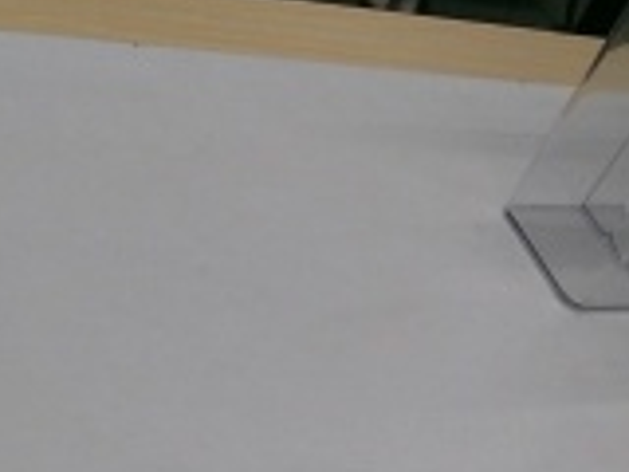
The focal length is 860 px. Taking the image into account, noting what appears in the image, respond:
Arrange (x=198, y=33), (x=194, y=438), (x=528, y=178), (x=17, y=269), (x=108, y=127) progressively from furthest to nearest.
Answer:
(x=198, y=33) > (x=528, y=178) > (x=108, y=127) > (x=17, y=269) > (x=194, y=438)

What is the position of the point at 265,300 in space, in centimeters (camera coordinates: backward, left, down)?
(-27.8, 1.7, 2.1)

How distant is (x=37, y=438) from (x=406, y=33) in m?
0.351

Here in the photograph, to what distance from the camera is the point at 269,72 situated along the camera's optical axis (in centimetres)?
38.3

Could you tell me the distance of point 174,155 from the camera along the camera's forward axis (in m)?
0.320

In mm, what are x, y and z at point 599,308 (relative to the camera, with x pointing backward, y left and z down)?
(-331, -106, 28)

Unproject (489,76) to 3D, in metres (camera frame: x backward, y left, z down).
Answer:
(-0.486, -0.093, -0.085)

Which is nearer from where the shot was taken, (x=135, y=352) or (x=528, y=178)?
(x=135, y=352)

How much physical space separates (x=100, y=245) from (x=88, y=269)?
0.039 feet

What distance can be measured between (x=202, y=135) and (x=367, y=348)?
0.369 ft

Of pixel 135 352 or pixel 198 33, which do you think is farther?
pixel 198 33

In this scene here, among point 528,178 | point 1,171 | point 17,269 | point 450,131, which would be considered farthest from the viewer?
point 450,131

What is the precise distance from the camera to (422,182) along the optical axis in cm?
35.7

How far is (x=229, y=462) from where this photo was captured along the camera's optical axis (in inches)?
8.92

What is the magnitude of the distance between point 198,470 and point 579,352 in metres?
0.153

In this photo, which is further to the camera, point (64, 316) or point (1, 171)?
point (1, 171)

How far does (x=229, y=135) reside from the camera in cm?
33.9

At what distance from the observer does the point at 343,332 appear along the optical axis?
278 millimetres

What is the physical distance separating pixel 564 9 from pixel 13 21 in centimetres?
204.3

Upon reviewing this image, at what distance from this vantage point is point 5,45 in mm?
339

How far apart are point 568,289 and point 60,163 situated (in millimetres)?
194

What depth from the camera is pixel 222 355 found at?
255 millimetres

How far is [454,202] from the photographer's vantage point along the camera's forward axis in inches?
13.92
